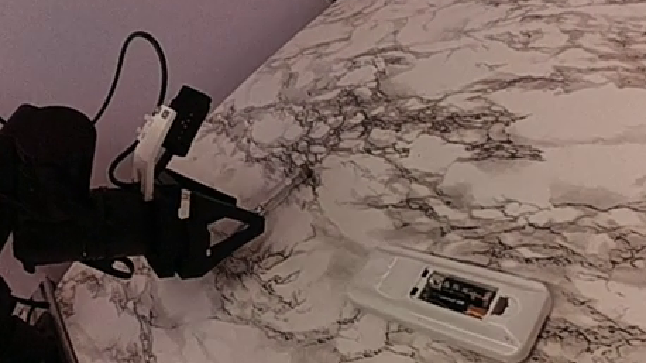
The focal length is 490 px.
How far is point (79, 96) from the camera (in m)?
0.602
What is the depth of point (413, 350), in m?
0.290
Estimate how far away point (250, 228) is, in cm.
40.3
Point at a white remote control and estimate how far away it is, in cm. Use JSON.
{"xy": [488, 312], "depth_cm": 26.1}
